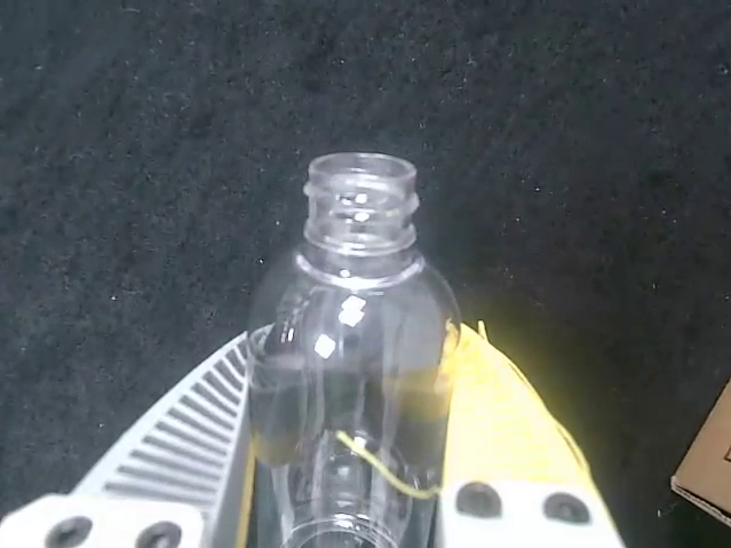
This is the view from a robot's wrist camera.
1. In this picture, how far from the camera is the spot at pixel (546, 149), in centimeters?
17.3cm.
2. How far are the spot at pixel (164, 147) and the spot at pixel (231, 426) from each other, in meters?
0.105m.
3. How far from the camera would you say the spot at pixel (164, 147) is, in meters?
0.165m.
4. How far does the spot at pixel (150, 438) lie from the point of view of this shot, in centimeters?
8.9cm.
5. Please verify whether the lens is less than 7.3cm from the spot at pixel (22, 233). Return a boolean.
False
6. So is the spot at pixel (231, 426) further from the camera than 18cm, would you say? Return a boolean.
False
